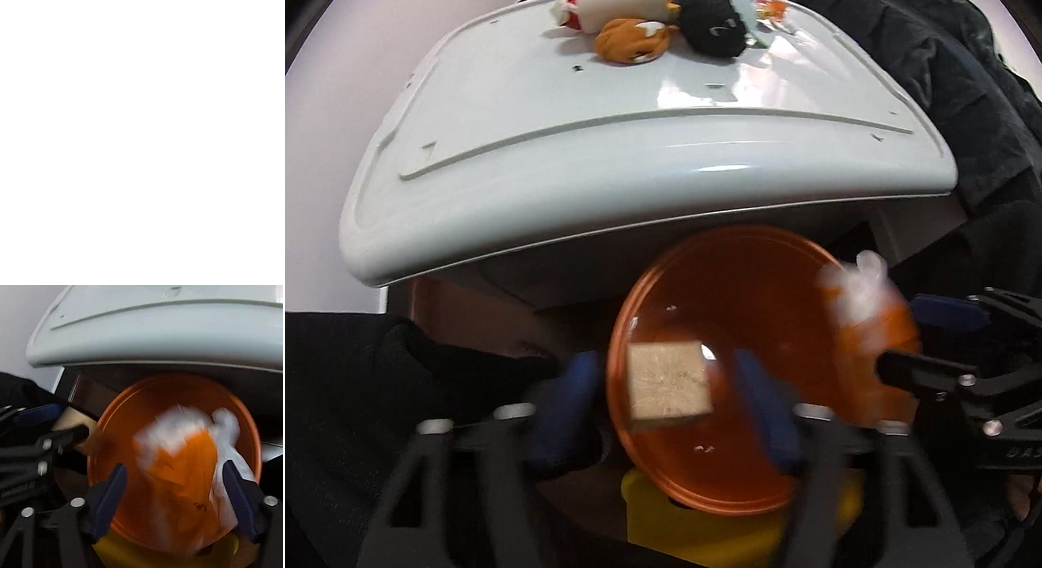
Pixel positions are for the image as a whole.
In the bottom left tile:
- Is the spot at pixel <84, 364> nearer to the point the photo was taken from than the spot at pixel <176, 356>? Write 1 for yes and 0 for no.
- 0
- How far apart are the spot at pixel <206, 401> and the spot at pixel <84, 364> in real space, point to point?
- about 6.1 inches
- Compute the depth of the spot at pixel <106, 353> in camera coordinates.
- about 7.1 inches
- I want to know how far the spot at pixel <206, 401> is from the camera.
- about 8.3 inches
